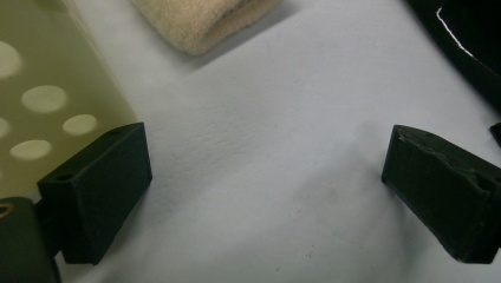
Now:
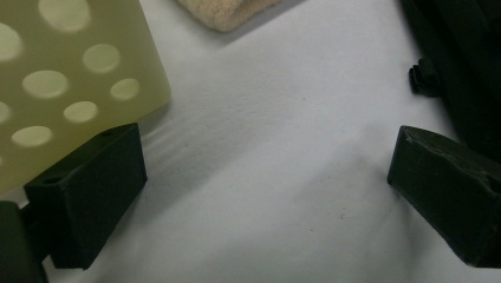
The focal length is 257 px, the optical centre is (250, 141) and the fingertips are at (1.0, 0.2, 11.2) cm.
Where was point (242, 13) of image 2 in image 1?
[214, 36]
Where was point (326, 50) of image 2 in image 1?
[302, 72]
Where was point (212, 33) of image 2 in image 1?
[183, 57]
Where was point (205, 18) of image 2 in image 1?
[174, 42]
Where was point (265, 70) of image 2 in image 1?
[237, 94]
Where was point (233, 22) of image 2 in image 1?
[204, 46]
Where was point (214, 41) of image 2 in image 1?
[185, 65]
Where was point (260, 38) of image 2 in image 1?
[233, 61]
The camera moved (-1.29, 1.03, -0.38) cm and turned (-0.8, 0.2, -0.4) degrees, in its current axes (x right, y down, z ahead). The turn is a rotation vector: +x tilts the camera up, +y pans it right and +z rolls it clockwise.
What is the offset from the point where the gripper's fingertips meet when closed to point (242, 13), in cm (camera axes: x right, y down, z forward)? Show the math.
Same point in image 1: (214, 36)
Lens distortion: small
Without the rotation = (214, 36) rotated by (0.8, -0.2, 0.4) degrees = (214, 31)
Parallax in x = 214 − 242 = -28 px
Pixels from centre = 214 − 250 = -36 px
Depth = (focal length × move right − pixels from centre × move ahead) / parallax = (257 × (-1.29) − (-36) × (-0.38)) / (-28) = (-331.53 − 13.68) / (-28) = -345.21 / (-28) = 12.3 cm
Right of the camera = (x − centre x) × depth / focal length = (242 − 250) × 12.3 / 257 = -0.4 cm
Down from the camera = (y − centre y) × depth / focal length = (13 − 141) × 12.3 / 257 = -6.1 cm
Offset = (right, down, depth) − fingertips = (-0.4, -6.1, 12.3) − (1.0, 0.2, 11.2) = (-1.4, -6.3, 1.1) cm
Between the fingers? no
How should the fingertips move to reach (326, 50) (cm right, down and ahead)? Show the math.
Same point in image 1: (302, 72)
Lens distortion: small
Without the rotation = (302, 72) rotated by (0.8, -0.2, 0.4) degrees = (302, 69)
Parallax in x = 302 − 326 = -24 px
Pixels from centre = 302 − 250 = 52 px
Depth = (focal length × move right − pixels from centre × move ahead) / parallax = (257 × (-1.29) − 52 × (-0.38)) / (-24) = (-331.53 − (-19.76)) / (-24) = -311.77 / (-24) = 13.0 cm
Right of the camera = (x − centre x) × depth / focal length = (326 − 250) × 13.0 / 257 = 3.8 cm
Down from the camera = (y − centre y) × depth / focal length = (50 − 141) × 13.0 / 257 = -4.6 cm
Offset = (right, down, depth) − fingertips = (3.8, -4.6, 13.0) − (1.0, 0.2, 11.2) = (2.8, -4.8, 1.8) cm
Between the fingers? no
